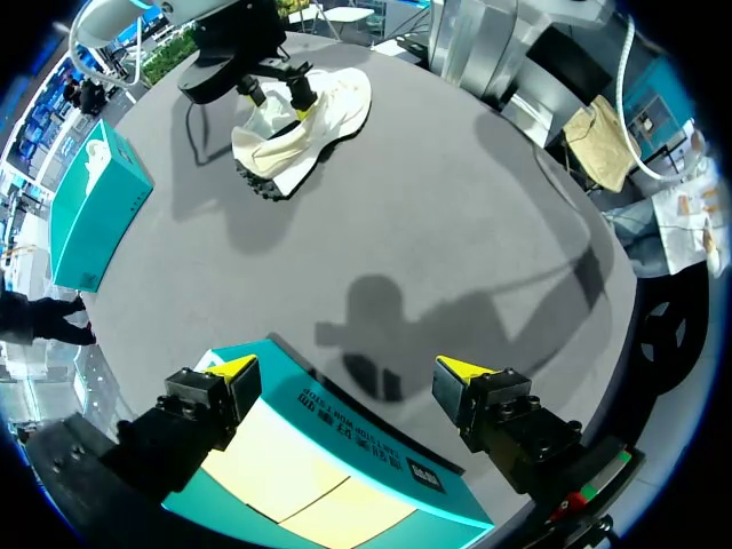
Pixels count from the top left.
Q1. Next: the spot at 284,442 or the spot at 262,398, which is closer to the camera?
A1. the spot at 262,398

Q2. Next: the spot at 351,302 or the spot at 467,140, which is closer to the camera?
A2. the spot at 351,302

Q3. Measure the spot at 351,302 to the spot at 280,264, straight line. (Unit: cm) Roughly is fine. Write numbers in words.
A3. eleven centimetres

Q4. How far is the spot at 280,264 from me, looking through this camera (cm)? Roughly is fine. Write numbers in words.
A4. thirty-two centimetres

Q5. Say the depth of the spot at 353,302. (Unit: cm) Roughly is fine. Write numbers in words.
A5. thirty-one centimetres

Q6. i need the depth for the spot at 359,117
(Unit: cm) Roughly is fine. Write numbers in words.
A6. thirty-three centimetres

